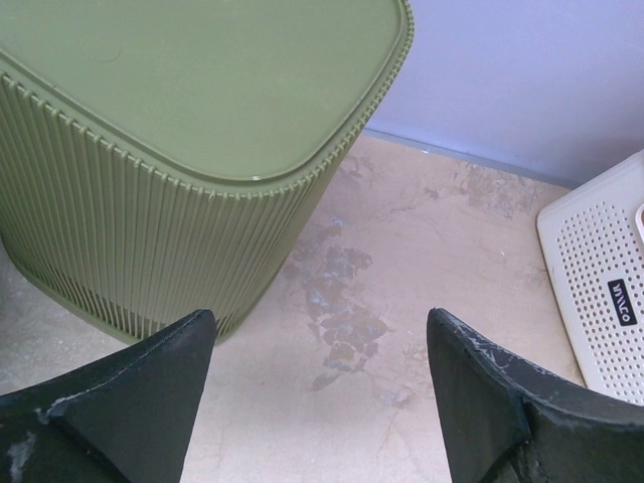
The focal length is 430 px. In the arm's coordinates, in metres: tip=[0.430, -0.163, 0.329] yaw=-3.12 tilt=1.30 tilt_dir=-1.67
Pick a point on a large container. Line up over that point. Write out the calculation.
Large container: at (155, 123)
Spot straight below the gripper: (203, 397)
Error right in the image: about -0.065 m
Error up in the image: about 0.071 m
Image right, in the arm's axes = (cos(yaw), sin(yaw)) = (cos(-3.12), sin(-3.12)) = (-1.000, -0.022)
Image up, in the arm's axes = (-sin(yaw), cos(yaw)) = (0.022, -1.000)
Move = error right * image right + error up * image up = -0.065 * (-1.000, -0.022) + 0.071 * (0.022, -1.000) = (0.067, -0.070) m
New position = tip + move = (0.430, -0.163) + (0.067, -0.070) = (0.497, -0.233) m
Distance to move = sqrt(0.067^2 + (-0.070)^2) = 0.097 m
Lined up to begin with (within 0.02 m)? 0.097 >= 0.02, so no
